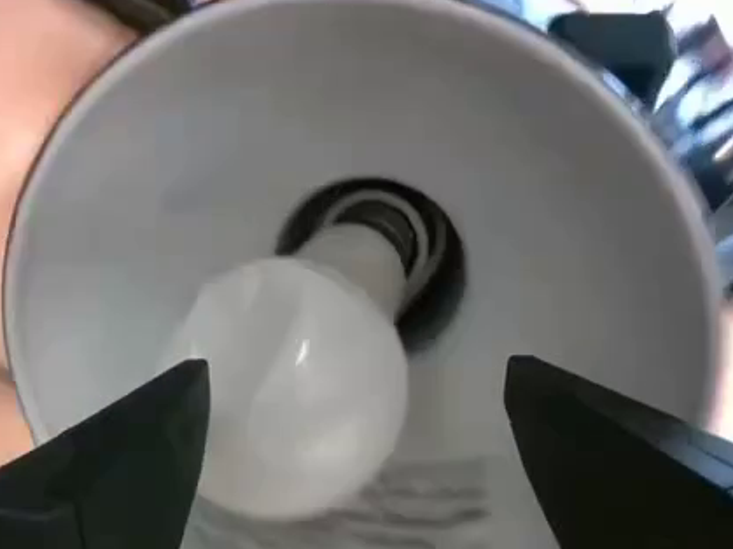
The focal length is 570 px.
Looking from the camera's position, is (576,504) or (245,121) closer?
(576,504)

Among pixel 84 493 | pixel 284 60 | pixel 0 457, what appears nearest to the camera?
pixel 84 493

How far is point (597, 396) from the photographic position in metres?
0.09

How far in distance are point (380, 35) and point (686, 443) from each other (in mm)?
108

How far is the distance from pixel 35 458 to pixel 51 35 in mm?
522

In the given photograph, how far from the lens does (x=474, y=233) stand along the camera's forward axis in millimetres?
178

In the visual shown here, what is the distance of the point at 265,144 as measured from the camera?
0.542 ft

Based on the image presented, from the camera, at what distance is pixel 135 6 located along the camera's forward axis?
529mm

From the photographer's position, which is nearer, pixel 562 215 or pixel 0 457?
pixel 562 215

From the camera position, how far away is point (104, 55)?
49.8cm

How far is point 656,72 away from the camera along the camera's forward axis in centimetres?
21.1

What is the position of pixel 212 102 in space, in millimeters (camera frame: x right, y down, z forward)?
(-41, -46, 149)

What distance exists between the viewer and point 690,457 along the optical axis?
0.225 ft

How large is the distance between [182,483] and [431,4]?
4.35 inches

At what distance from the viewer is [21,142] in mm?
414

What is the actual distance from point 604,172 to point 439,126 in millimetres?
43

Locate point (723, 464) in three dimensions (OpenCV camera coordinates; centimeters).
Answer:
(4.0, 2.2, 6.7)

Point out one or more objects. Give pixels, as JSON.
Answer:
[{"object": "bulb", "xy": [300, 387]}]
